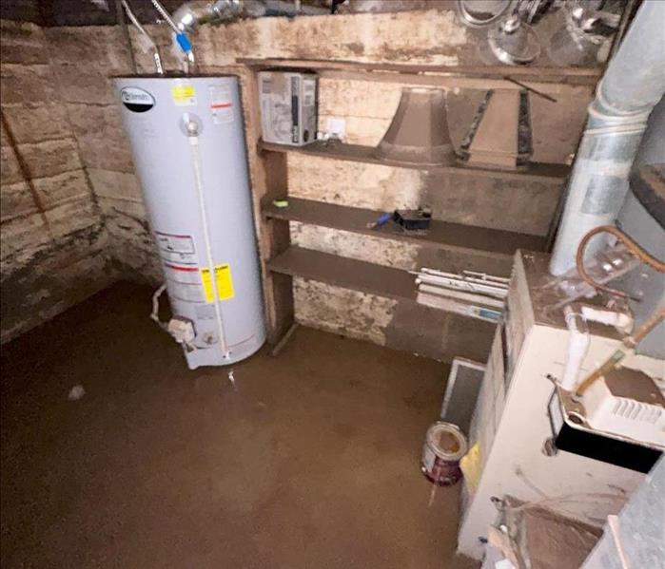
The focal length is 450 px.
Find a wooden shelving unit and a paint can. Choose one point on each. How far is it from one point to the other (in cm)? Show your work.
Wooden shelving unit: at (446, 75), depth ≈ 185.5 cm
Paint can: at (443, 453), depth ≈ 180.8 cm
Offset across the image ≈ 152.9 cm
Depth offset = 185.5 - 180.8 = 4.7 cm
Straight-line distance = √(offset across the image² + depth offset²) = √(152.9² + 4.7²) = 153.0 cm
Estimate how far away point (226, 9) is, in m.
1.824
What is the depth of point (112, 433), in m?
2.136
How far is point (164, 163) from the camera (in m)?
1.920
